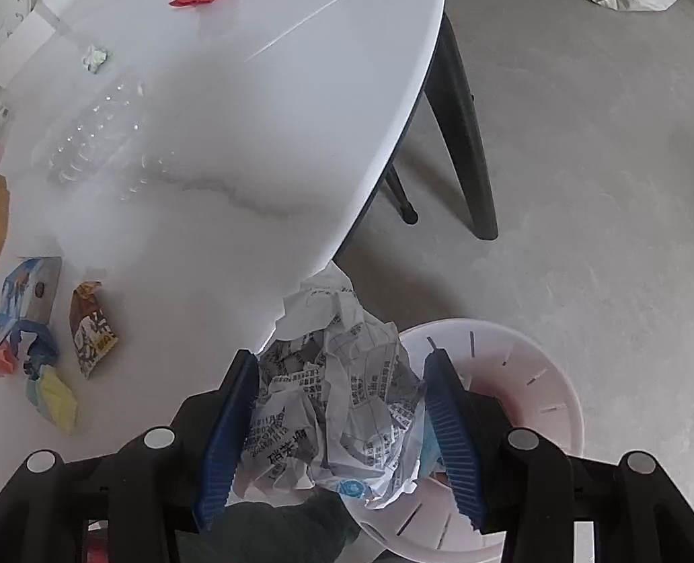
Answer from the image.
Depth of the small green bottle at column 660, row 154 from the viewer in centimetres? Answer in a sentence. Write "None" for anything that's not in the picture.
None

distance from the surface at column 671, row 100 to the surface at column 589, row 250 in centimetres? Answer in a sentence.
They're about 61.3 cm apart.

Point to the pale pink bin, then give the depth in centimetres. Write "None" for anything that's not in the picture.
column 535, row 371, 41.6 cm

